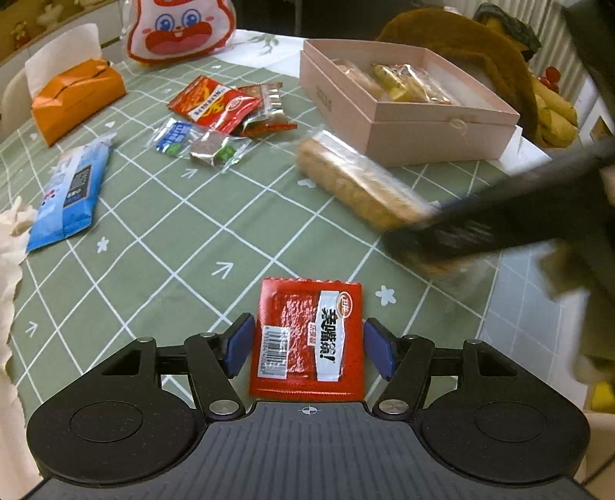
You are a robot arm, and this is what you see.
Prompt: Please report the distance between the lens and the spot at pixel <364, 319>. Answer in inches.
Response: About 6.7 inches.

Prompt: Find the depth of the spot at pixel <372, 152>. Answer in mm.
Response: About 225 millimetres.

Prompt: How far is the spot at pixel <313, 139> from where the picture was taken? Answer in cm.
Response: About 21.4 centimetres.

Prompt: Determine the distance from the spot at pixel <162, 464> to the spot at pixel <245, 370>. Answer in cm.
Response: About 10.4 centimetres.

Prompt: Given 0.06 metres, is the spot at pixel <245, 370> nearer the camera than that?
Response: No.

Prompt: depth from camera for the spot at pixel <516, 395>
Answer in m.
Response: About 0.054 metres.

